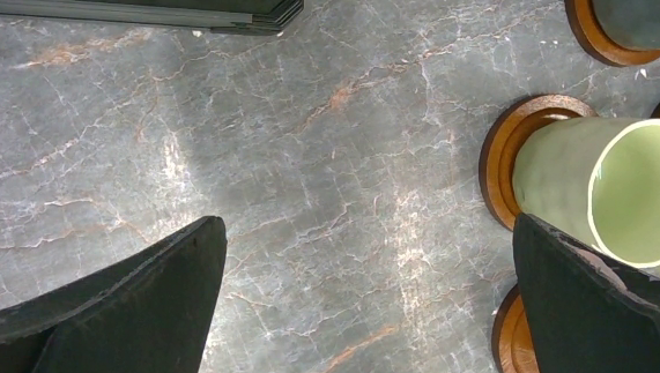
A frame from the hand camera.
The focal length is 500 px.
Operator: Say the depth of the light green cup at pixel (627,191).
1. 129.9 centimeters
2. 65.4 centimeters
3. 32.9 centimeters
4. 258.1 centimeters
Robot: 3. 32.9 centimeters
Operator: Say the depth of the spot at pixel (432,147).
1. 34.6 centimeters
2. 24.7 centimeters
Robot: 1. 34.6 centimeters
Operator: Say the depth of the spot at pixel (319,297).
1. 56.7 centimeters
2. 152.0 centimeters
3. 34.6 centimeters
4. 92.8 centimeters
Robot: 3. 34.6 centimeters
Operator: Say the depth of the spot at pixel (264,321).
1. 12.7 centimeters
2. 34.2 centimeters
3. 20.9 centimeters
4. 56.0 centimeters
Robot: 2. 34.2 centimeters
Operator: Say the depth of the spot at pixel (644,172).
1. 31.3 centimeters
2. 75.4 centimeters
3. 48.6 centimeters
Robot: 1. 31.3 centimeters
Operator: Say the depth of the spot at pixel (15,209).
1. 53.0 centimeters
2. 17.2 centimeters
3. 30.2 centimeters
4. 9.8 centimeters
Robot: 3. 30.2 centimeters
